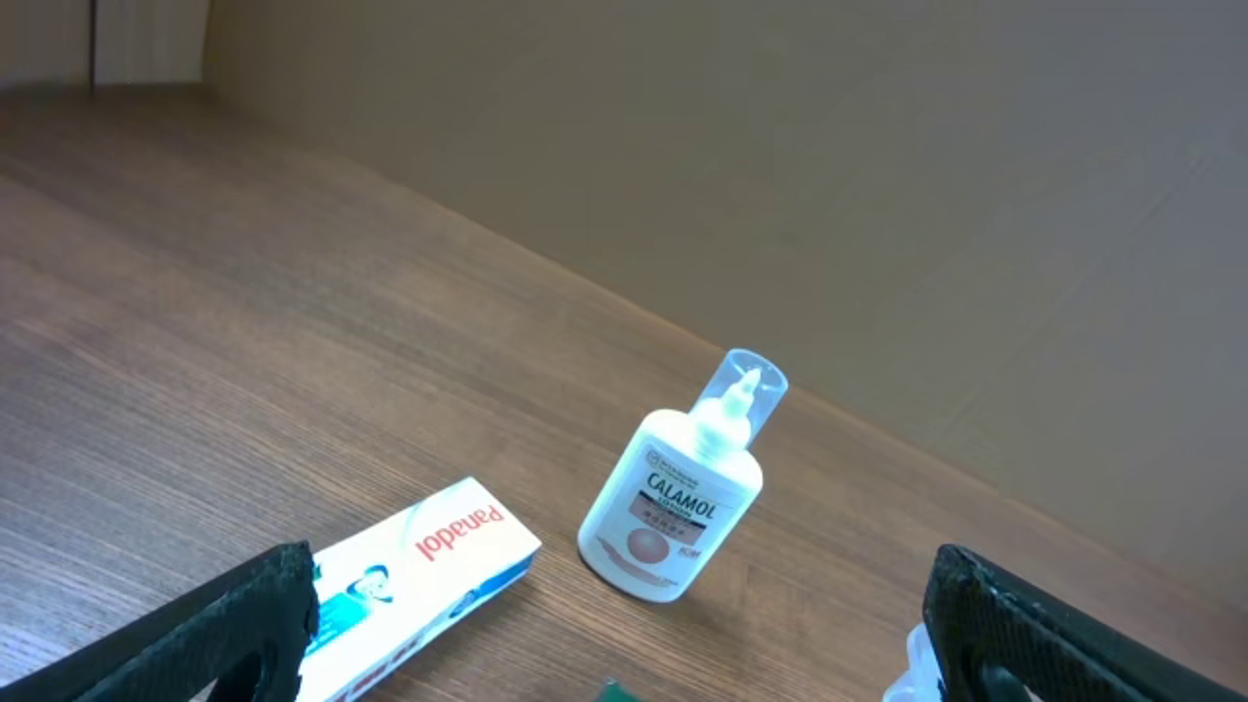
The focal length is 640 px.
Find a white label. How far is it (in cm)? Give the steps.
Pixel: (673, 507)
Opposite edges: (616, 495), (716, 544)
Span in the image = sqrt((716 - 616)^2 + (544 - 495)^2) = 111 px
Real span: about 5.3 cm
Distance from the camera = focal length * real span / span in the image = 640 * 5.3 / 111 = 30.6 cm
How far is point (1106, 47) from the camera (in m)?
0.464
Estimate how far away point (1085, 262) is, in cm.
52.9
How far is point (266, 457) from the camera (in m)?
0.298
